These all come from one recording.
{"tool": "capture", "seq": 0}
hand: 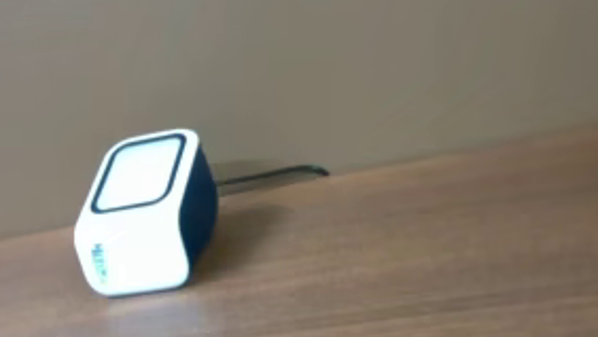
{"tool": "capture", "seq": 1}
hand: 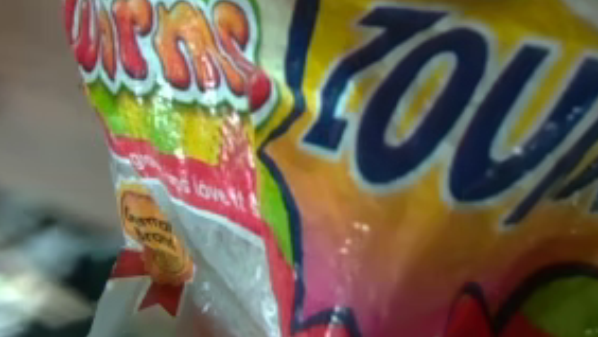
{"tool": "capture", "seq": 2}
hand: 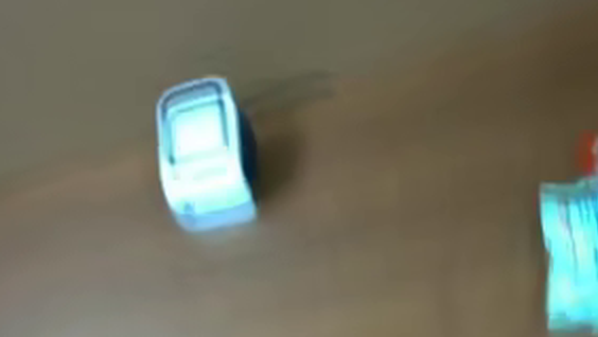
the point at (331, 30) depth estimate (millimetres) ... 754
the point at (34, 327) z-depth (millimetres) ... 763
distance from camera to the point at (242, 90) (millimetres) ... 814
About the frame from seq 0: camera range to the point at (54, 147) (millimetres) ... 684
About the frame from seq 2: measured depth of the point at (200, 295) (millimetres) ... 703
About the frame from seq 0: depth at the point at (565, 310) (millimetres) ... 379
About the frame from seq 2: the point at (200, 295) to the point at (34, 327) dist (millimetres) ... 200
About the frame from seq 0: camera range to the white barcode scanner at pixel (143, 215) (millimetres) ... 524
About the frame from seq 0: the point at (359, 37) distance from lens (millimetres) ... 587
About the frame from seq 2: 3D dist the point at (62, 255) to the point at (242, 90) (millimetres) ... 283
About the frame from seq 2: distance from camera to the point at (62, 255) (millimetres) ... 819
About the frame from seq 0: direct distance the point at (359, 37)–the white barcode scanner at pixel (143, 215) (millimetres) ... 232
